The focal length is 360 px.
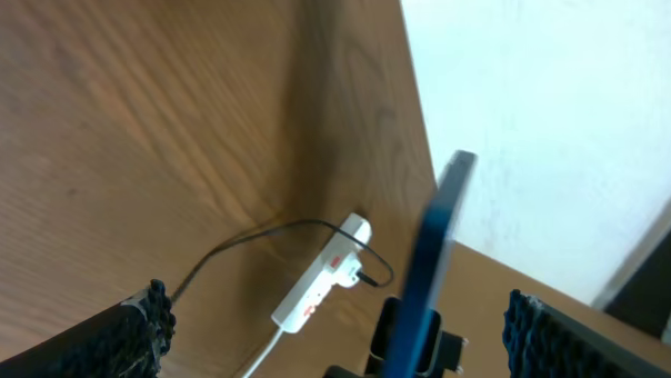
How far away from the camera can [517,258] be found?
0.82 m

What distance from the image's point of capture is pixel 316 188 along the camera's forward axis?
49.4cm

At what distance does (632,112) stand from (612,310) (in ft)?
1.85

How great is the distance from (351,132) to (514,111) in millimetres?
228

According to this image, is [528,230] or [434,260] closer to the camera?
[434,260]

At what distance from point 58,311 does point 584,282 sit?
0.85 metres

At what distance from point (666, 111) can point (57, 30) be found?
1.756ft

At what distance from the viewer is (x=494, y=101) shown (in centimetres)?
50.1

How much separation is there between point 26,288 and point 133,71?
0.19 meters

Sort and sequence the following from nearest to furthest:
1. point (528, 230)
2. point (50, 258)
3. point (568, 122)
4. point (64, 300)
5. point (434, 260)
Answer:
point (434, 260), point (50, 258), point (64, 300), point (568, 122), point (528, 230)

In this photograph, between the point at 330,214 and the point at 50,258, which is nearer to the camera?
the point at 50,258

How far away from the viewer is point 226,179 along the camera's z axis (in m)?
0.38

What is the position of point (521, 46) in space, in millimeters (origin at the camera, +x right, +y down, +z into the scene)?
(215, -165, 408)

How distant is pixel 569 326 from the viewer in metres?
0.08

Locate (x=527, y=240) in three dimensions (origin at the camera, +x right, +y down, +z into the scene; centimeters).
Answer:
(39.4, 10.6, 73.1)

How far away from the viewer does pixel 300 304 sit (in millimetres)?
531

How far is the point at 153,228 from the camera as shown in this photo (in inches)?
13.47

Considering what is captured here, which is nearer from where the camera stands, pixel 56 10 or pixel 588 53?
pixel 56 10

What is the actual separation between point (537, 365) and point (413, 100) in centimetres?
54.5

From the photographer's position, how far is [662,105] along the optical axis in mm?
357

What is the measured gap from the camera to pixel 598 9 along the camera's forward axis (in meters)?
0.33

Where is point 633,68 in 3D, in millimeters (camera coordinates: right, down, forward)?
(296, -120, 347)

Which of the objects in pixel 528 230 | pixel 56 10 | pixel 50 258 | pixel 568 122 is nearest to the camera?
pixel 56 10
